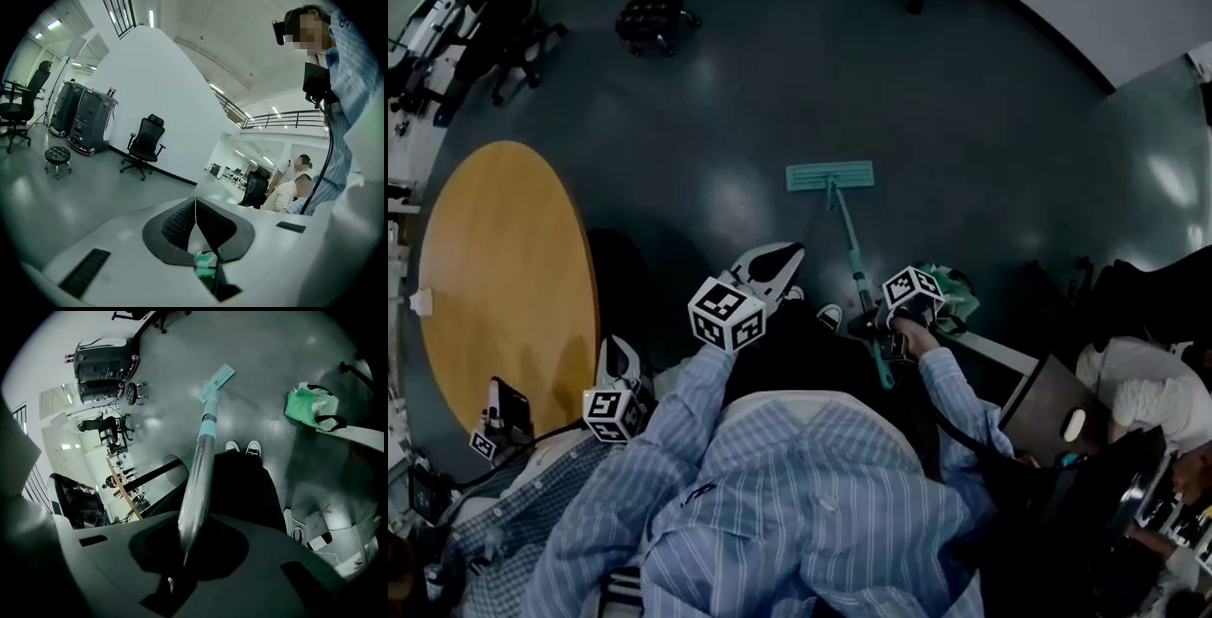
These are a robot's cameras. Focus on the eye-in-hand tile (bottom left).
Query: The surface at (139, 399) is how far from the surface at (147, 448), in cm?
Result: 87.3 centimeters
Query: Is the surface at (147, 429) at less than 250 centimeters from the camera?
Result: yes
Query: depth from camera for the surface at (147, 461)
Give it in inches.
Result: 72.9 inches
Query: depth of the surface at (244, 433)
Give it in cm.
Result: 59.2 centimeters
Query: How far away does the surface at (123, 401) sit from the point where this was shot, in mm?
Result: 1618 millimeters
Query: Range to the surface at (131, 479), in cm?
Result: 378.3 centimeters
